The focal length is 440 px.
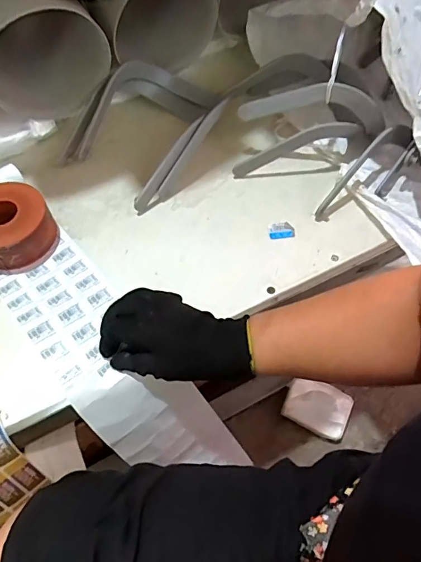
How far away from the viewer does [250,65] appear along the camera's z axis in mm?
733

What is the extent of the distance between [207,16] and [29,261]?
0.438 meters

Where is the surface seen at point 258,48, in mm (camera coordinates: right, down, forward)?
(78, -375, 703)

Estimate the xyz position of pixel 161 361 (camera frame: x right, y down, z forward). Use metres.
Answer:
(-0.046, 0.077, 0.413)

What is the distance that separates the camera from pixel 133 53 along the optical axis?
68.3cm

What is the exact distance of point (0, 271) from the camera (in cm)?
51.3

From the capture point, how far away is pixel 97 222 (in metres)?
0.560

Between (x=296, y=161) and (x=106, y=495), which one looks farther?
(x=296, y=161)

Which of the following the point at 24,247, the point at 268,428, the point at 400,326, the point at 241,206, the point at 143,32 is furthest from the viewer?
the point at 268,428

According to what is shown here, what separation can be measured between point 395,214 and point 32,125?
1.647 ft

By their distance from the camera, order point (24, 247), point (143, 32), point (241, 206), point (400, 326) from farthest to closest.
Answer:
point (143, 32)
point (241, 206)
point (24, 247)
point (400, 326)

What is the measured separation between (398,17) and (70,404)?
548 millimetres

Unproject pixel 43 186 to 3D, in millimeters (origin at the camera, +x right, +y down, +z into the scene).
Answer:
(-226, -127, 589)

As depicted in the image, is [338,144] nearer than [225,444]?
No

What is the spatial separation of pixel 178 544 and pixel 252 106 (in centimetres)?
49.2

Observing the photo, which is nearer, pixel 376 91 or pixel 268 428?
pixel 376 91

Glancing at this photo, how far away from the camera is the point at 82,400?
43.6 cm

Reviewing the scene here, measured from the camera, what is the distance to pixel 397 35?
488mm

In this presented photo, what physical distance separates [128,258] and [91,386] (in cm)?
15.9

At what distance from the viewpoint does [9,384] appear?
437 mm

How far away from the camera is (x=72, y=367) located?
1.479 ft

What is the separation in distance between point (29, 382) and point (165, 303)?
0.518 ft

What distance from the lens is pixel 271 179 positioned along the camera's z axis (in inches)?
23.44
